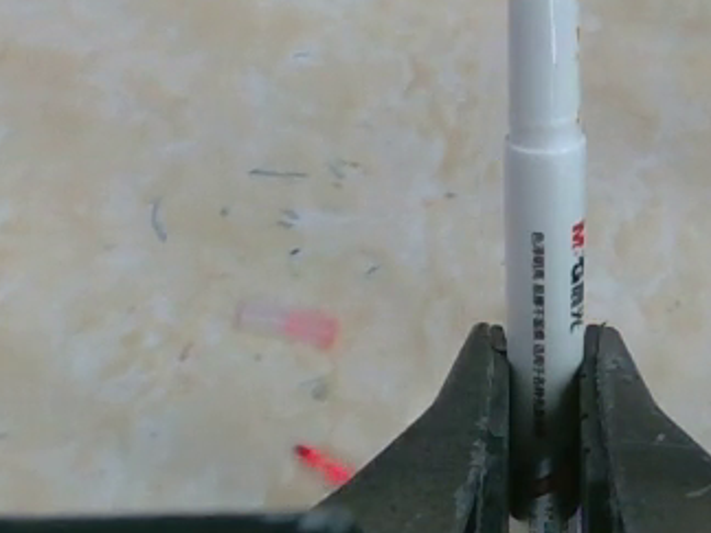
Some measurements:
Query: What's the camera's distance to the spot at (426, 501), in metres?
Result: 0.08 metres
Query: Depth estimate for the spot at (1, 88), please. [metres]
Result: 0.45 metres
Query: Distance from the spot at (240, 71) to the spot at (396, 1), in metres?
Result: 0.09 metres
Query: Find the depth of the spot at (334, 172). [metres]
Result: 0.45 metres
